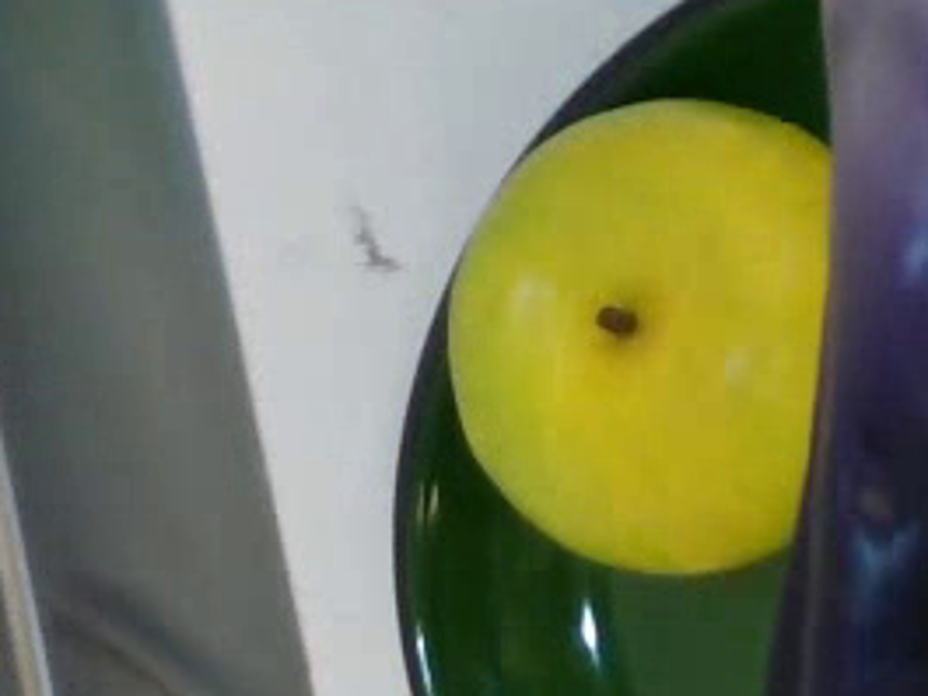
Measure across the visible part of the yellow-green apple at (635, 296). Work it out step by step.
Actual size ≈ 8.0 cm
Endpoints: (605, 565), (657, 103)
Size in the image = √((657 - 605)² + (565 - 103)²) = 465 px
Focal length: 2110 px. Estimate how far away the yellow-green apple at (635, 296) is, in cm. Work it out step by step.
Depth = focal length × actual size / size in the image = 2110 × 8.0 / 465 = 36.3 cm
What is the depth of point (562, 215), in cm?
36.0
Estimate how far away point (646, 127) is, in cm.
35.9
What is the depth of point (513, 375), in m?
0.366
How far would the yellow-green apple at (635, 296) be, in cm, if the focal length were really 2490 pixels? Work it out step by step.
Depth = focal length × actual size / size in the image = 2490 × 8.0 / 465 = 42.8 cm
